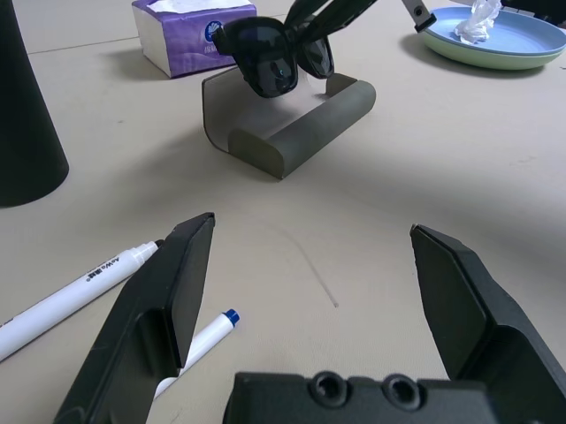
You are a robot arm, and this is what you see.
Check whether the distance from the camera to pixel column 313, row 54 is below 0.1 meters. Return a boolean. False
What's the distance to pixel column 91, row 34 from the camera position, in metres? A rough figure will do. 0.50 meters
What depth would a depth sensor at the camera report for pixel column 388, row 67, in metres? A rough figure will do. 0.45 meters
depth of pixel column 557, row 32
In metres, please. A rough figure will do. 0.49 meters
